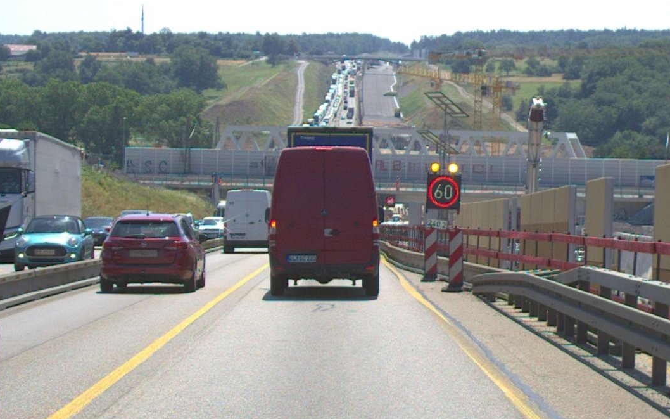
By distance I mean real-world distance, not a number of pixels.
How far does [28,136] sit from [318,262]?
32578mm

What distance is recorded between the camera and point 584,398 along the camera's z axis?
17737 mm

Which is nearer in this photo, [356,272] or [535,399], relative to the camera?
[535,399]

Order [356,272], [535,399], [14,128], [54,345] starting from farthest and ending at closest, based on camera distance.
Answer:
[14,128] → [356,272] → [54,345] → [535,399]

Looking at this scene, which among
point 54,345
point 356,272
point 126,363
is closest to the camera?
point 126,363

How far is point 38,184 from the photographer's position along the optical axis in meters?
66.3

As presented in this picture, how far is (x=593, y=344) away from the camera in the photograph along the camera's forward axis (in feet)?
81.7

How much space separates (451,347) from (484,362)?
250 centimetres

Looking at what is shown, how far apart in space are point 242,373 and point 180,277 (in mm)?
19983

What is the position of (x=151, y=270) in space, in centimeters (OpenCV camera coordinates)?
(-331, 110, 3933)

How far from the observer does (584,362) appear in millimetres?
21589

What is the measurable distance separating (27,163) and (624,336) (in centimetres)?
4447

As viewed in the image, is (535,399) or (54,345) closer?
(535,399)

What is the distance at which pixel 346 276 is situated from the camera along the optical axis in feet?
127

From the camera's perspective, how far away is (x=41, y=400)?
17103 millimetres

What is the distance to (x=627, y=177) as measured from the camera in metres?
63.5

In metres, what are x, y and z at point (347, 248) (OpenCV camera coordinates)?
(0.21, 0.66, 37.36)

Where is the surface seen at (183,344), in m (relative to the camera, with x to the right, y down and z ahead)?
(-1.69, 1.49, 24.21)

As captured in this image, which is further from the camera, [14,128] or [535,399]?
[14,128]

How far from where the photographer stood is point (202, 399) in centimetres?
1728

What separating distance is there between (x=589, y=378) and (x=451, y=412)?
12.3 ft

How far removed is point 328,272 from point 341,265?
9.3 inches

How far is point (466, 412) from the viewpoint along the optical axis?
16407 millimetres
